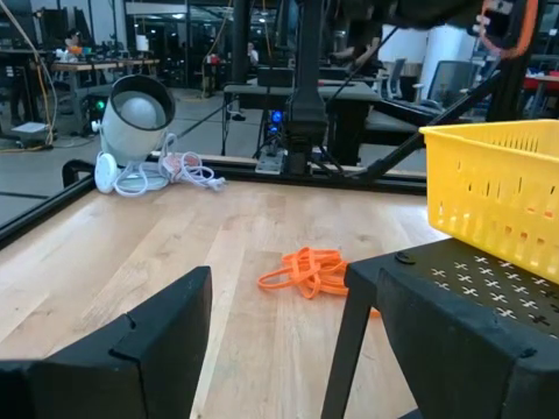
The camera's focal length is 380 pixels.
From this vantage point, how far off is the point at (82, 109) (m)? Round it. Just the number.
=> 4.64
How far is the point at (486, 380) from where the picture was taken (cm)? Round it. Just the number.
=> 6
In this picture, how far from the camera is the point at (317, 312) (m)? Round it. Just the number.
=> 0.39
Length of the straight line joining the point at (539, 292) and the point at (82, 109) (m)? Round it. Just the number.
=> 5.34
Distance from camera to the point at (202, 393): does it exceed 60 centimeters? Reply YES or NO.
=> NO.
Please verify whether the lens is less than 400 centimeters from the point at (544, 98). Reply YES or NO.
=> NO.
